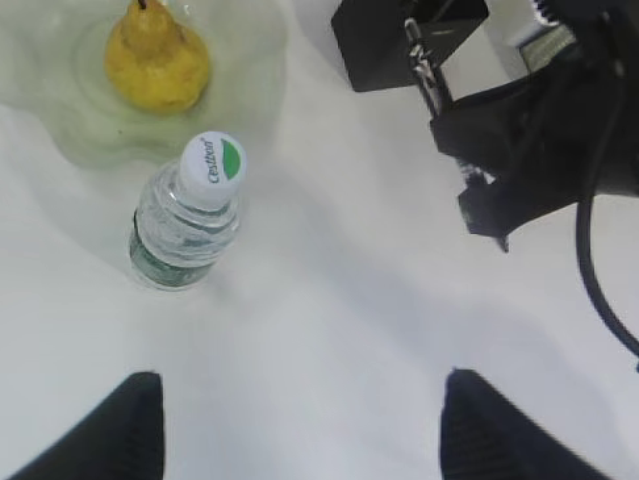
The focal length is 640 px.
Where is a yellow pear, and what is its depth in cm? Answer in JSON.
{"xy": [155, 58], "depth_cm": 44.4}
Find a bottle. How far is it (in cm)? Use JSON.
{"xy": [188, 212], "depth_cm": 33.7}
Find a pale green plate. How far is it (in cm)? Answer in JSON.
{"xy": [47, 8], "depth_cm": 48.2}
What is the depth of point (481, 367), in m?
0.531
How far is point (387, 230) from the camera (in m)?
0.539
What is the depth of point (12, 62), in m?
0.439
